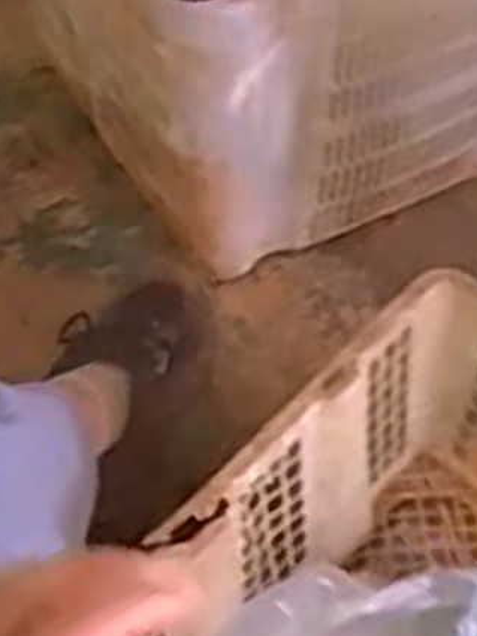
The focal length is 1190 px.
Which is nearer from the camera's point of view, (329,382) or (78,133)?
(329,382)

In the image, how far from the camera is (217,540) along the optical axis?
62.5cm

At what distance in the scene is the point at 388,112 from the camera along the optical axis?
954 millimetres

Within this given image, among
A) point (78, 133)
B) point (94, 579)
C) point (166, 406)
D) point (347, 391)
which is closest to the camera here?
point (94, 579)

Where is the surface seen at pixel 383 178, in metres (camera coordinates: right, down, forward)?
(0.126, -0.121, 1.027)

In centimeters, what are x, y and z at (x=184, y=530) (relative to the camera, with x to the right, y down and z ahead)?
(-2.7, 10.7, 62.7)

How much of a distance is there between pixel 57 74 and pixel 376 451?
623 mm

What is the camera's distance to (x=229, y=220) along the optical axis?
3.227ft

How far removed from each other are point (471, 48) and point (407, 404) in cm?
33.0

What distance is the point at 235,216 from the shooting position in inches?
38.64

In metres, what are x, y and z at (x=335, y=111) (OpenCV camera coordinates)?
(0.076, -0.162, 0.923)

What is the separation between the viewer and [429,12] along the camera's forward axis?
0.88 metres

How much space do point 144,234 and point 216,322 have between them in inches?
5.97

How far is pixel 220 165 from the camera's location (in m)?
0.93

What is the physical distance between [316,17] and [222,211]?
206mm

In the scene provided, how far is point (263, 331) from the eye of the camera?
1.04 m

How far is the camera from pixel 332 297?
1055mm

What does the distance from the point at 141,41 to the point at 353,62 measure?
160mm

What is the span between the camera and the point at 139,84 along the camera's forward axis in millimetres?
932

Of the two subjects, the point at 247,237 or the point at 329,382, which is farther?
the point at 247,237

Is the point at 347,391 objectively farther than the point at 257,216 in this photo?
No

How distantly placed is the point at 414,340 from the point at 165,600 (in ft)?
1.41

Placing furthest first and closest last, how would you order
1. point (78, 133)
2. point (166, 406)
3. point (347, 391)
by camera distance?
point (78, 133)
point (166, 406)
point (347, 391)
